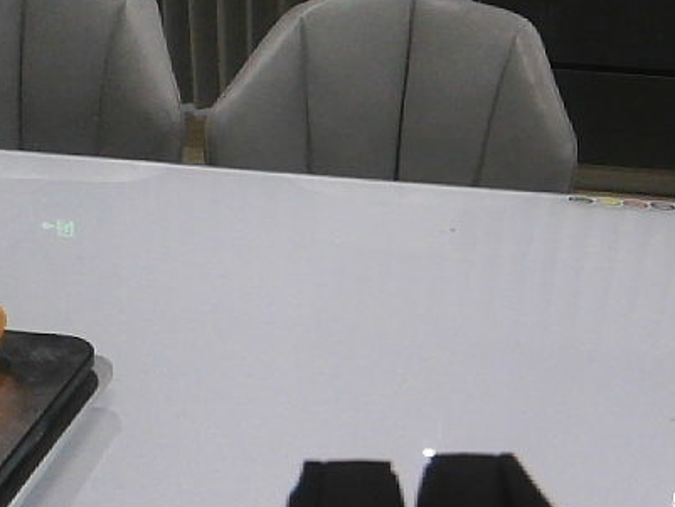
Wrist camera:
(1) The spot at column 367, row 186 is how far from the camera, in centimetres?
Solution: 86.2
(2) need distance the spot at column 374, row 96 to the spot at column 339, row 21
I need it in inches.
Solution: 4.4
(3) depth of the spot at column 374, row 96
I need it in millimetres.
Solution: 1157
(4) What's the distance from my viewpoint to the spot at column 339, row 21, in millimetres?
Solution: 1151
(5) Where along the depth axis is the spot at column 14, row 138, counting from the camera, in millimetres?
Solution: 1214
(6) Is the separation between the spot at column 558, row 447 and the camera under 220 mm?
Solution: Nope.
